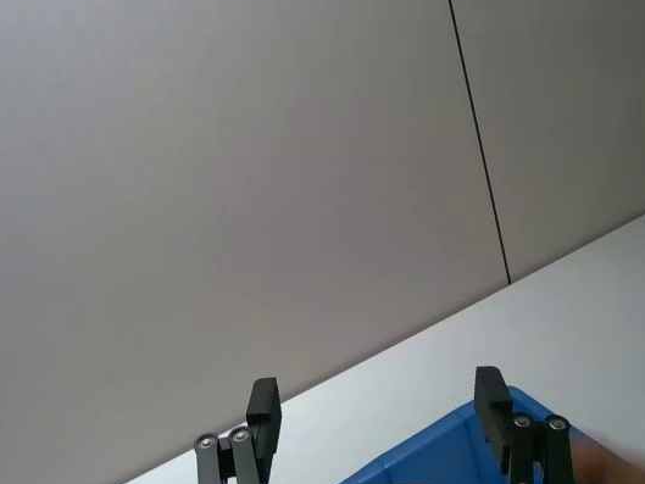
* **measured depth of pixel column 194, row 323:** 544 millimeters
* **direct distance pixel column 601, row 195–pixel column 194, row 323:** 623 millimeters
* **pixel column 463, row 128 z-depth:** 614 millimeters
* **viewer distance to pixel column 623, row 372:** 458 millimeters
